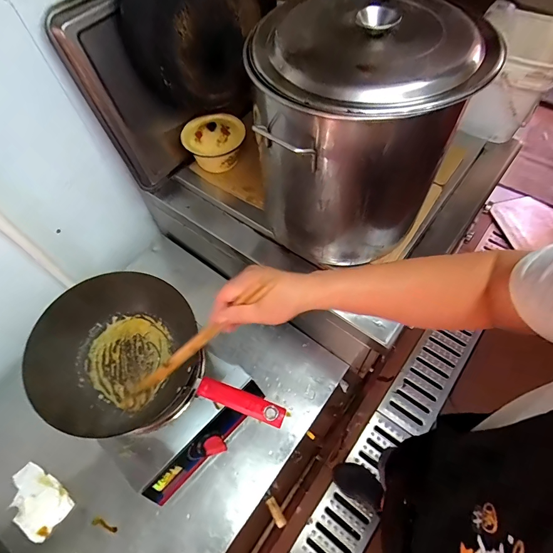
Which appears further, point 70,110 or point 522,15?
point 522,15

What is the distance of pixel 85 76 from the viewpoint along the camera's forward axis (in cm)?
66.7

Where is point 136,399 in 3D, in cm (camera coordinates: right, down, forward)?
(-27.3, 24.1, 66.9)

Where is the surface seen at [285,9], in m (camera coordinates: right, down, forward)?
(0.013, -0.403, 0.542)

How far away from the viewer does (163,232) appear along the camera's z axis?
1.088m

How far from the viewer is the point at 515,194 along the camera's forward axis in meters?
2.055

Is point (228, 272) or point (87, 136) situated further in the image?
point (228, 272)

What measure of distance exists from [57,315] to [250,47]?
592 millimetres

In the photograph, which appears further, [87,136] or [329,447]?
[329,447]

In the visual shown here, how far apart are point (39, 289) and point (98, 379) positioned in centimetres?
31.9

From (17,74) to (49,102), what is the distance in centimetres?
6.4

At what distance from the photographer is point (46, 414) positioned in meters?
0.581

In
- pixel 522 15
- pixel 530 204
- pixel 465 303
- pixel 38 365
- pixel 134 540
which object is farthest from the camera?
pixel 530 204

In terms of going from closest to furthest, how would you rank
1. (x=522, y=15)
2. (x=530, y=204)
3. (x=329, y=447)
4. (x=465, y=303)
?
(x=465, y=303)
(x=522, y=15)
(x=329, y=447)
(x=530, y=204)

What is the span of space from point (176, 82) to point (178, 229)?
16.64 inches

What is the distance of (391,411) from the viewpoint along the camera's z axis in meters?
1.433

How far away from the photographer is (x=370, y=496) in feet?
4.077

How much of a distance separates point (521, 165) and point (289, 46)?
2154mm

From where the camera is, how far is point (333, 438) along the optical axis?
1.280 metres

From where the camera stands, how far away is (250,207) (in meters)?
0.843

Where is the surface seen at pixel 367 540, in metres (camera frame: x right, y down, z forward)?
(0.321, 0.931, 1.207)

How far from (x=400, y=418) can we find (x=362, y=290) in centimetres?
119.6

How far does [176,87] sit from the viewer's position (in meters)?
0.748
